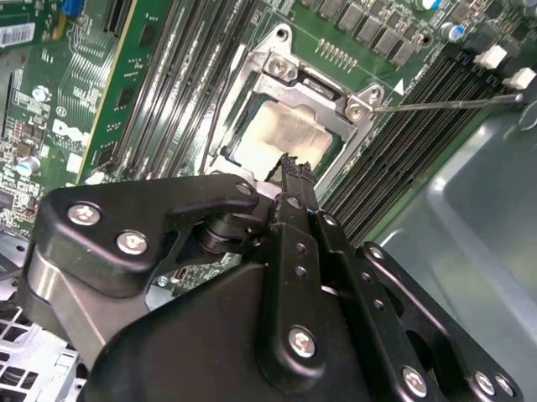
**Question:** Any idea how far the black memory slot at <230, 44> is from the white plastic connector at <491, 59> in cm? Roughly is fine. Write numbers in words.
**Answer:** twelve centimetres

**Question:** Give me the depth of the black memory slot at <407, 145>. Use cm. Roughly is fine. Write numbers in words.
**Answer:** nineteen centimetres

